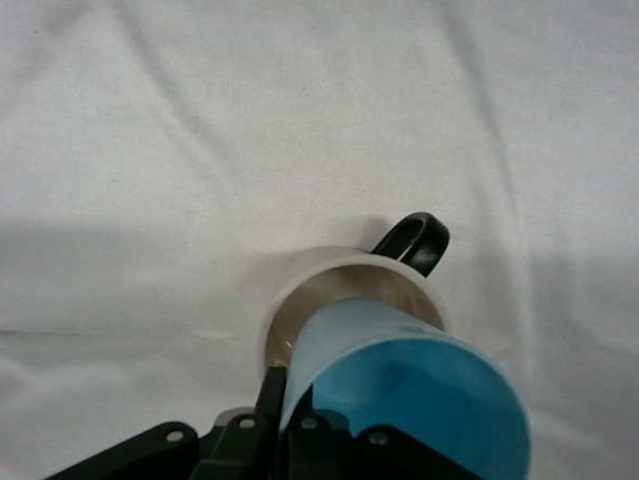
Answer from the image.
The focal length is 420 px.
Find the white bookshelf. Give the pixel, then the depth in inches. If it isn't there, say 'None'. None
What's the 3D distance the blue cup at pixel x=417, y=398 to the spot at pixel x=635, y=242? I need it in inches. If it isn't there, say 'None'. 8.7
